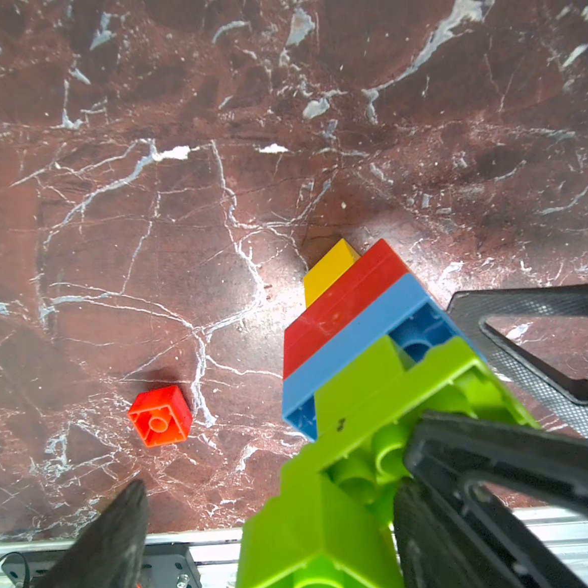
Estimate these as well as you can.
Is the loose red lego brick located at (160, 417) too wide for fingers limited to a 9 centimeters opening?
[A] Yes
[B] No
B
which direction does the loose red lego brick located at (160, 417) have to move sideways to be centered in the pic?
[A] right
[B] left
A
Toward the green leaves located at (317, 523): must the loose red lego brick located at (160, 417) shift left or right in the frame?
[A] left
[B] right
B
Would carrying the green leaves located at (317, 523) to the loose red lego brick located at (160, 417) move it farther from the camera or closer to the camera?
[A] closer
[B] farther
B
